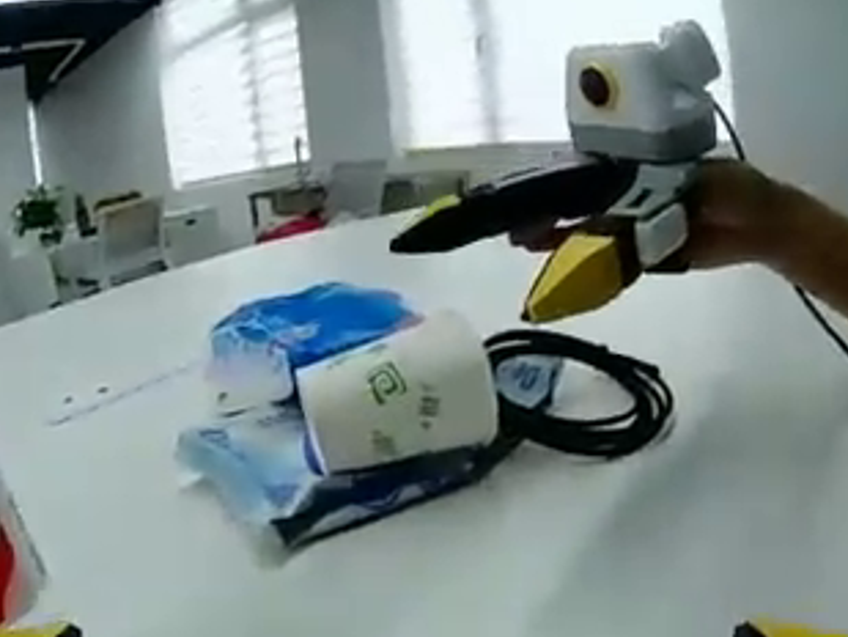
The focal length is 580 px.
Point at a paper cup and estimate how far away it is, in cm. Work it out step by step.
Pixel: (413, 394)
Edges: (302, 412), (490, 372)
Apparent span = √((490 - 302)² + (412 - 372)²) = 192 px
Physical span ≈ 8.8 cm
Distance = focal length × physical span / apparent span = 580 × 8.8 / 192 = 26.6 cm
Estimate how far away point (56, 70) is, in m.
4.823
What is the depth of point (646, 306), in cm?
53.8
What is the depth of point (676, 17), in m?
1.856
